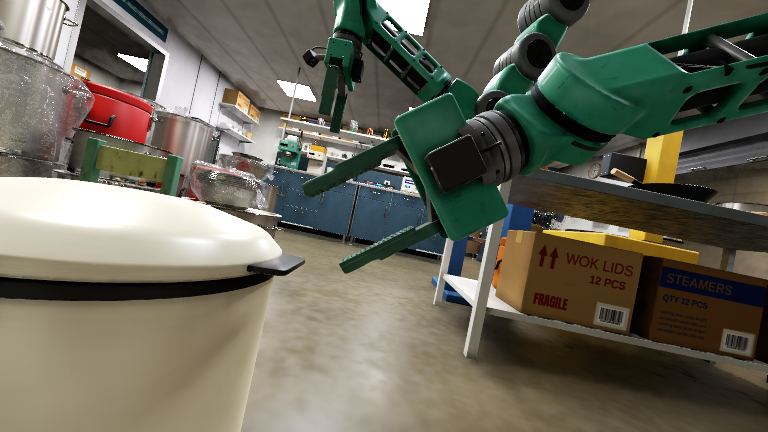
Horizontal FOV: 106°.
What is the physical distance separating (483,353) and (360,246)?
3064 millimetres

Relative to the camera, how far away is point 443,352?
3.347 ft

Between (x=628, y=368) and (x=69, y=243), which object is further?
(x=628, y=368)

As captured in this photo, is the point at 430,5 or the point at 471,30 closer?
the point at 430,5

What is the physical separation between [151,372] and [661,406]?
55.48 inches

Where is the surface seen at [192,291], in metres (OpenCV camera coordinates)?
(-0.117, 0.046, 0.177)

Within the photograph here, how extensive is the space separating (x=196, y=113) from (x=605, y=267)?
590.1 centimetres

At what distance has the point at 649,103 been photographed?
225 mm

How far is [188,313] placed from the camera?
0.179m

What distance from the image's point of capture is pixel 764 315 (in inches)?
42.85

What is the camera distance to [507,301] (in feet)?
3.786

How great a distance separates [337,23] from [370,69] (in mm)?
3951

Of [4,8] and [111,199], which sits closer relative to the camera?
[111,199]

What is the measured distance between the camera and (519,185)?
1.167 m

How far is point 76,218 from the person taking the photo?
6.14 inches

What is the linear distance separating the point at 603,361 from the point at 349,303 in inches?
45.57

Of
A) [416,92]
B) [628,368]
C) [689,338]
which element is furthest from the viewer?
[628,368]

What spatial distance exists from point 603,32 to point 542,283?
2.874 m

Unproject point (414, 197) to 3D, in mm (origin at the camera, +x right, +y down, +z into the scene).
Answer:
(409, -248, 3898)

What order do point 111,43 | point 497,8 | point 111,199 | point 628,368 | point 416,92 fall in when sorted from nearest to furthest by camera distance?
point 111,199, point 416,92, point 628,368, point 497,8, point 111,43

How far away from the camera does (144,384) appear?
16.6 centimetres

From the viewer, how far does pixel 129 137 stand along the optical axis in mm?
1405

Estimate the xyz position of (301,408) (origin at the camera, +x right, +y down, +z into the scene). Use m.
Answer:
(-0.168, 0.392, 0.592)
